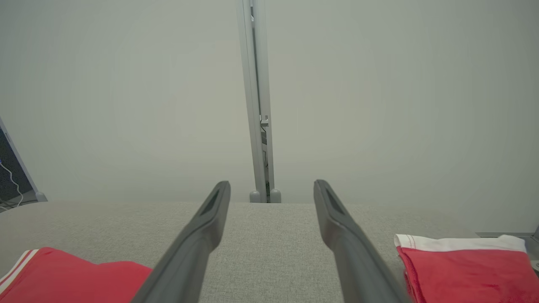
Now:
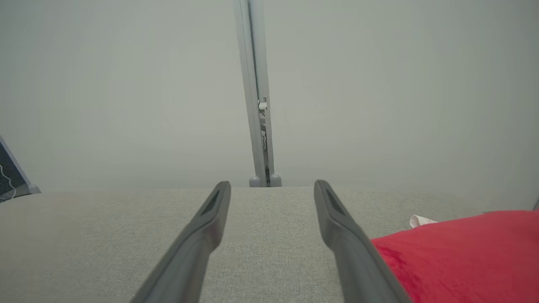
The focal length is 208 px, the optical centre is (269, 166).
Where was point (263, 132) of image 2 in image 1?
[265, 146]
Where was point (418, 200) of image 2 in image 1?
[412, 221]
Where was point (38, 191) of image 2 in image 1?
[45, 199]
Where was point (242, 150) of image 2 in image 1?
[243, 164]
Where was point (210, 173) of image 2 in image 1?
[211, 186]
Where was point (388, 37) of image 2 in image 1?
[386, 59]
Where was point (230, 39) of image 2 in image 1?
[234, 59]
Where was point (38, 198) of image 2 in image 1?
[44, 206]
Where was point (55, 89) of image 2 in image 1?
[67, 101]
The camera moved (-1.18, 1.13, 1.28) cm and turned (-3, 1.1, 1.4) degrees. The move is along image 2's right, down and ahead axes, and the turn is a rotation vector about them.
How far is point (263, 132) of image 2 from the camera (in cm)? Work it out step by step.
Same point in image 1: (265, 146)
Lens distortion: small
Without the rotation = (265, 146) rotated by (3, -1.1, -1.4) degrees = (260, 135)
Shift in x = 260 - 263 = -3 px, too small to triangulate
Depth by eye ≈ 67.3 cm
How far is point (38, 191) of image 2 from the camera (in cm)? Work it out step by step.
Same point in image 1: (45, 199)
Lens distortion: too large to triangulate
Depth by eye ≈ 83.7 cm
